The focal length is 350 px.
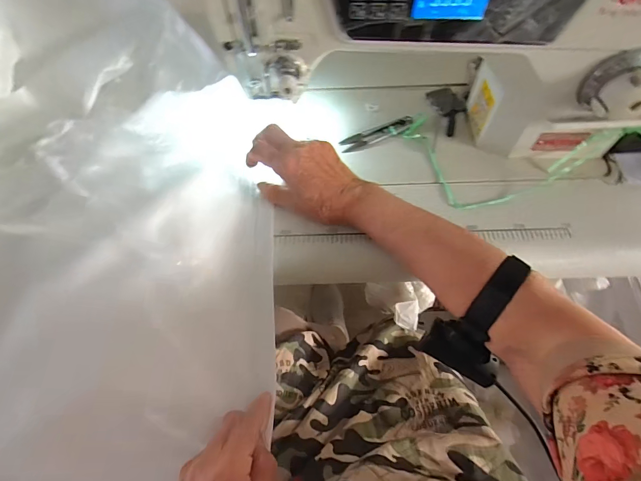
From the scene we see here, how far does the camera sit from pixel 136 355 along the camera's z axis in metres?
0.290

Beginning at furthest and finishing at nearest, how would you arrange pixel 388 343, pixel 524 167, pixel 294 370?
pixel 388 343, pixel 294 370, pixel 524 167

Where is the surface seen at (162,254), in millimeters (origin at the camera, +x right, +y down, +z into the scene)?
(-142, 12, 319)

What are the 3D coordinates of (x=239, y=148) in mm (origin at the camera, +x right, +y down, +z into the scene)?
(-93, -105, 407)

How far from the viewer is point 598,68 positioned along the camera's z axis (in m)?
0.326

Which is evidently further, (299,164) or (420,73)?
(420,73)

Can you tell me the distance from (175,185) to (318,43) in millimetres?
192

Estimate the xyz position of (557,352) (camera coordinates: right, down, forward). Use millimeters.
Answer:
(168, 79, 252)

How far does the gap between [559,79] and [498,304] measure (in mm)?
224

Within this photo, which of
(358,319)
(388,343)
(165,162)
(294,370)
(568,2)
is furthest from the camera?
(358,319)

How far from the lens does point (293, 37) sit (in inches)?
12.32

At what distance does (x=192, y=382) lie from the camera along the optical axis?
0.304 m

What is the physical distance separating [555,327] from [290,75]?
11.70 inches

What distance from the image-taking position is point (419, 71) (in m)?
0.506

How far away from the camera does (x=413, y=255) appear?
0.318 meters

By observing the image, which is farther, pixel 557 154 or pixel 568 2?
pixel 557 154

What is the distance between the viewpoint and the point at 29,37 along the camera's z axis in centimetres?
42.7

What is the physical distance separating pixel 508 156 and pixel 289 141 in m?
0.261

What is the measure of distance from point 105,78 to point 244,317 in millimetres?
310

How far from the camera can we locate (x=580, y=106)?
0.350 metres

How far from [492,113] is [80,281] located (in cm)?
44.2

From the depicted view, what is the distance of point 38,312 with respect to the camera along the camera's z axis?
0.948 ft

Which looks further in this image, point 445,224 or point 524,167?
point 524,167
